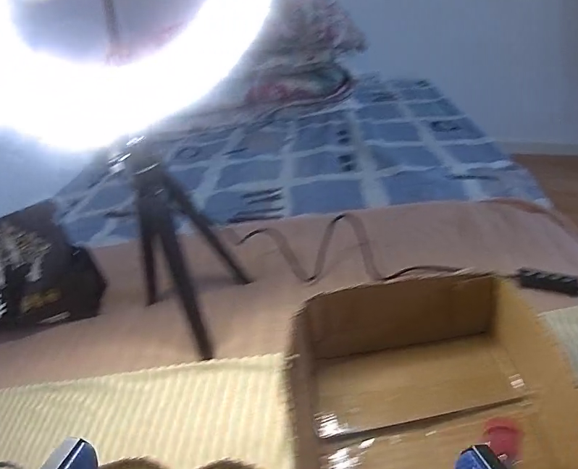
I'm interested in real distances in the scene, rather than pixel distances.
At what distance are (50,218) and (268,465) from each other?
34.5 cm

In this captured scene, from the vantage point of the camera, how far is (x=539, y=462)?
230 mm

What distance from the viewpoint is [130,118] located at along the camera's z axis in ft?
1.107

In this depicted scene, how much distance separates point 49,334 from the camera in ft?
1.501

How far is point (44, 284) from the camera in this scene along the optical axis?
0.445 m

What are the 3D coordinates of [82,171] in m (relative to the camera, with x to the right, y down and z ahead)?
(-0.571, -0.194, 1.149)

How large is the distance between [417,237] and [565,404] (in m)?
0.297

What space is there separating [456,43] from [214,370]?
149.5 centimetres

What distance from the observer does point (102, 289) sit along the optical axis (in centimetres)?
51.1

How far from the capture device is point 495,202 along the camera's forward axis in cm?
56.2

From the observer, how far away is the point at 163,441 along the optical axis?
303 millimetres

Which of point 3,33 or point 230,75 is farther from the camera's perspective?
point 230,75

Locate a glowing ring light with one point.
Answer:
(104,0)

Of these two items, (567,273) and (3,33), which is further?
(567,273)

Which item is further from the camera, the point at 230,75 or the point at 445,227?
the point at 230,75

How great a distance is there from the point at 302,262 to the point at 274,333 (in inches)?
4.64

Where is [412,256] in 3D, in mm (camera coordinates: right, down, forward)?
(134, 21, 474)

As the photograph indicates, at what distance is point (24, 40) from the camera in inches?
11.71
